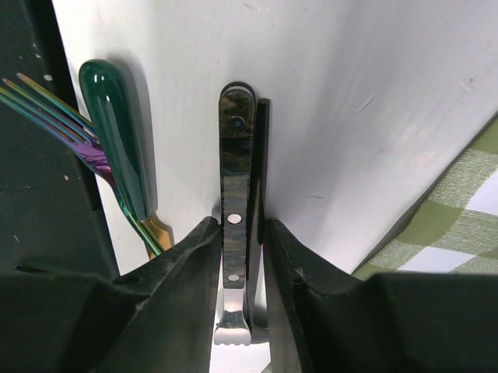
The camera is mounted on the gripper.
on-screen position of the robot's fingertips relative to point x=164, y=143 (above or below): below
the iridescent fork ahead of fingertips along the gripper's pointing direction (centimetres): 1.1
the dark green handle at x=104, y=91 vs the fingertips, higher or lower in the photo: higher
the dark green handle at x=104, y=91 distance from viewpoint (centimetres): 9.8
